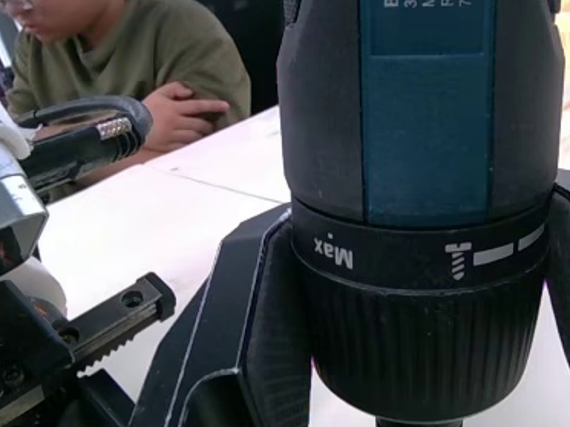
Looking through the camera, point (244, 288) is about 7.3cm away.
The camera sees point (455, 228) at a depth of 7.0cm.
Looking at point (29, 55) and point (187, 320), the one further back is point (29, 55).
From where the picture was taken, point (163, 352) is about 6.9cm away.
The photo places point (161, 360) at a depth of 6.8cm.
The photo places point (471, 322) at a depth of 7.6cm.
